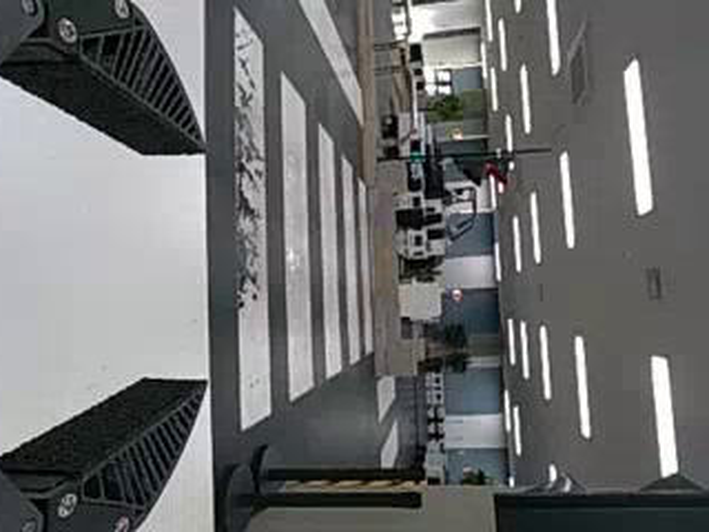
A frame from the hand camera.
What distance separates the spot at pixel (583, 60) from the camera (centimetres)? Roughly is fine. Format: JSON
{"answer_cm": 516}
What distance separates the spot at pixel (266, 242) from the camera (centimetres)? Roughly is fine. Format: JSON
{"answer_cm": 292}
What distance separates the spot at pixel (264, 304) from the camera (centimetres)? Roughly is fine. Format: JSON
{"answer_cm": 282}
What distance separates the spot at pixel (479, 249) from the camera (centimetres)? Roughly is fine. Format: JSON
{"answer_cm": 1338}
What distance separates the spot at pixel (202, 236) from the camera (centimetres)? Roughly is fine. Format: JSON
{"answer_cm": 216}
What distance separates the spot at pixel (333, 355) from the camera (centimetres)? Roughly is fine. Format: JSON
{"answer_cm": 430}
